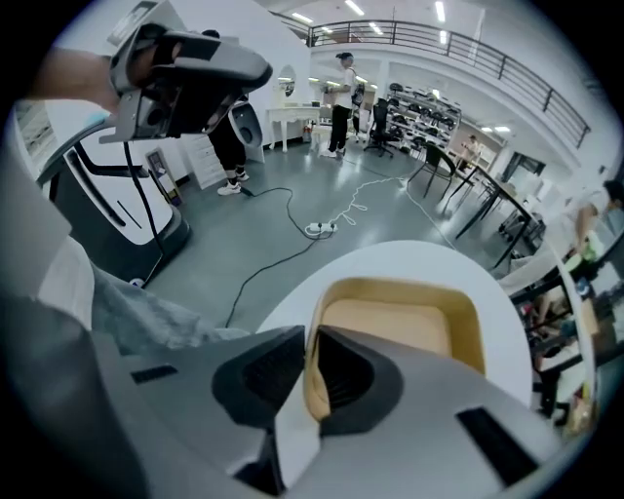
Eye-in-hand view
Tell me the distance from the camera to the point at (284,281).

89.4 cm

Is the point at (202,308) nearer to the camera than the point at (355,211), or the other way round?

The point at (202,308)

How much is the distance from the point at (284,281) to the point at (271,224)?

53.0 cm

